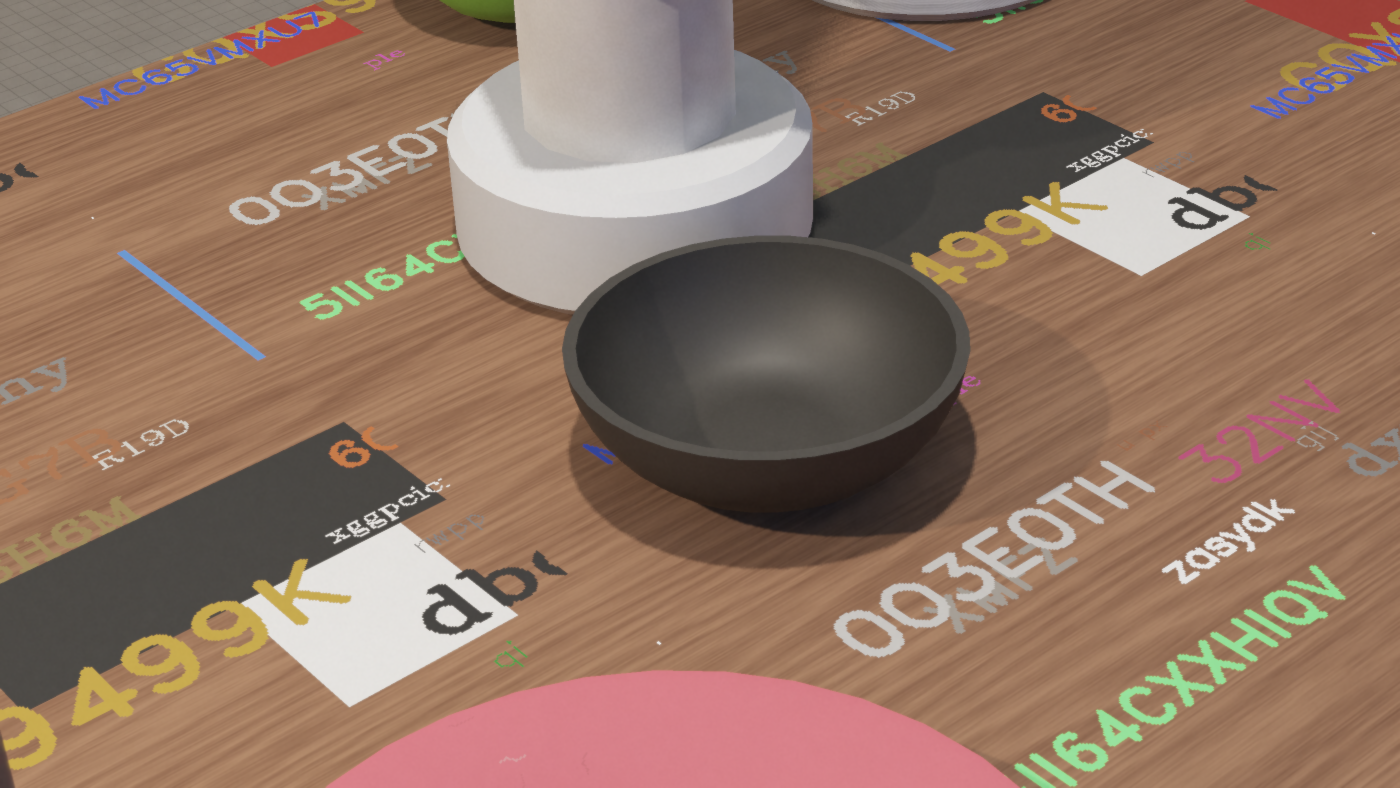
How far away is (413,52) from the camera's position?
0.722 meters

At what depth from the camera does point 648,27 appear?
0.572 meters

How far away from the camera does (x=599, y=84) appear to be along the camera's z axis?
0.580 m

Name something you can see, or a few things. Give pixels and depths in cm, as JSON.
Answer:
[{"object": "bowl", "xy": [766, 369], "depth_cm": 56.9}]

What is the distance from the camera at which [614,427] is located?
20.09 inches

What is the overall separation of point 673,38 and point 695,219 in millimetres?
43

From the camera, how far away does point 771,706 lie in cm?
45.9

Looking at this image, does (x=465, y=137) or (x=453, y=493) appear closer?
(x=453, y=493)

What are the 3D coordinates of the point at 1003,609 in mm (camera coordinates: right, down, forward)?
(62, 44, 503)

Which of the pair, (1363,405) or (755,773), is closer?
(755,773)

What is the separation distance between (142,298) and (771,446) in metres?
0.173

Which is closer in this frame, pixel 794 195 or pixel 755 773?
pixel 755 773

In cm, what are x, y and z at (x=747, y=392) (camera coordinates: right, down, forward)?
(1.1, 0.0, 56.4)

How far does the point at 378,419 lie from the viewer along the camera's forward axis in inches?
22.32

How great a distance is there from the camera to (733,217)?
587mm

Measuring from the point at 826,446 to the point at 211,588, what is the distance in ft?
0.438

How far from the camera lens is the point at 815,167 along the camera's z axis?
2.158ft

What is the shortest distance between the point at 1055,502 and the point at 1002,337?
0.066m
